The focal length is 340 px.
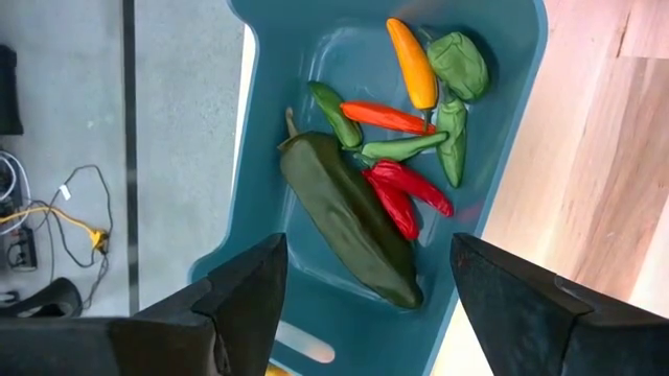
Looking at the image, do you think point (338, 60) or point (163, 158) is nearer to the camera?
point (338, 60)

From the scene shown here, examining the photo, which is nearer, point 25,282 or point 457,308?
point 457,308

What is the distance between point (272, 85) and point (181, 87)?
1.29 m

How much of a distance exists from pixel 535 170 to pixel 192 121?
1341 mm

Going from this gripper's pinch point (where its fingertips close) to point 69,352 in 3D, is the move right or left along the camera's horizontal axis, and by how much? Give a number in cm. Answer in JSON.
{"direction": "left", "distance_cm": 3.9}

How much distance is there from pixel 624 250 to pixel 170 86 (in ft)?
4.87

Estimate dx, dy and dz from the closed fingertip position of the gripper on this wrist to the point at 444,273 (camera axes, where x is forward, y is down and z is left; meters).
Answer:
(0.085, 0.028, -0.051)

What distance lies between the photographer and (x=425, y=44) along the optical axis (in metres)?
0.20

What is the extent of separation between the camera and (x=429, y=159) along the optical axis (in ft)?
0.69

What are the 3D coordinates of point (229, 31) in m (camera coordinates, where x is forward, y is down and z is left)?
(1.193, -0.567, 0.385)

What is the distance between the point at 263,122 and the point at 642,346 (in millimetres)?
199

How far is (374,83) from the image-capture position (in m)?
0.22

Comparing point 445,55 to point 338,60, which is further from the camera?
point 338,60

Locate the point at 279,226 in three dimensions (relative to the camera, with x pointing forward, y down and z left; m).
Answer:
(0.252, 0.026, 0.043)

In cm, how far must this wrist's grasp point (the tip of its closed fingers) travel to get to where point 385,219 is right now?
10.4

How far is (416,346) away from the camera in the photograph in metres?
0.18

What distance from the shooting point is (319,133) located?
0.716 feet

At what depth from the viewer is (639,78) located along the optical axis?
167mm

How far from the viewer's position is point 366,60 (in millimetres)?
215

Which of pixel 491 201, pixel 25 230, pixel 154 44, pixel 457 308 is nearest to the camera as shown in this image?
pixel 491 201

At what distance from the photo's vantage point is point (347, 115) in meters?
0.21

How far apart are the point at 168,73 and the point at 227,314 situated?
4.933 ft

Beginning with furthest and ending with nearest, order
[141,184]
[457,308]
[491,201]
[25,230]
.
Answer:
[25,230]
[141,184]
[457,308]
[491,201]

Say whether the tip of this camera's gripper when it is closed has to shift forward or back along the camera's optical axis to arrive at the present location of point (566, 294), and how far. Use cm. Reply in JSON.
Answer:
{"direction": "back", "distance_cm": 4.4}

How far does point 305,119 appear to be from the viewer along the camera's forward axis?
232mm

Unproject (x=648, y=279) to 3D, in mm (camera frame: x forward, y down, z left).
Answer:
(177, 46, -164)

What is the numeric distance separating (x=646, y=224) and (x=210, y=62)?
1.34 meters
